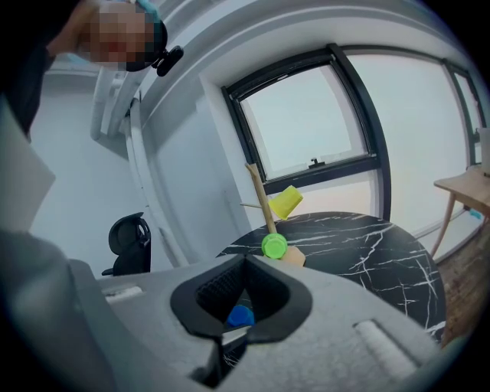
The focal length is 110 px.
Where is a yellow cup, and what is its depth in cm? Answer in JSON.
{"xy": [283, 204], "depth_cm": 29.6}
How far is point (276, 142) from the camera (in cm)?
82.9
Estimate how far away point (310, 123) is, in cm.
68.8
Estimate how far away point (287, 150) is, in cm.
81.7
